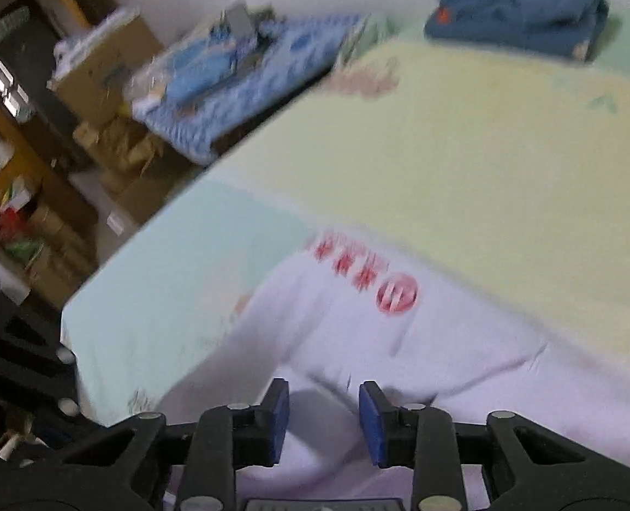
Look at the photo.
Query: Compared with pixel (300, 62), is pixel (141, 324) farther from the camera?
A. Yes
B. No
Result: B. No
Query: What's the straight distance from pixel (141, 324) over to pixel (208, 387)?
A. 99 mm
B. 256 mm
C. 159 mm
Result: C. 159 mm
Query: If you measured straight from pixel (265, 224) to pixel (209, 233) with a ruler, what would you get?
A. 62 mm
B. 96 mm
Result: A. 62 mm
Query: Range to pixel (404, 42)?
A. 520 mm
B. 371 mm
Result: A. 520 mm
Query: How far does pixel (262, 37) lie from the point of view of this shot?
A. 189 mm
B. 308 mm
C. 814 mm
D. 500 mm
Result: C. 814 mm
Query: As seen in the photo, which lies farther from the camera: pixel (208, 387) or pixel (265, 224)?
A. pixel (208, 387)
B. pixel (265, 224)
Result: B. pixel (265, 224)
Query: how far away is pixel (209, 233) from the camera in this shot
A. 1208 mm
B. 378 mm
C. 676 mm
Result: B. 378 mm
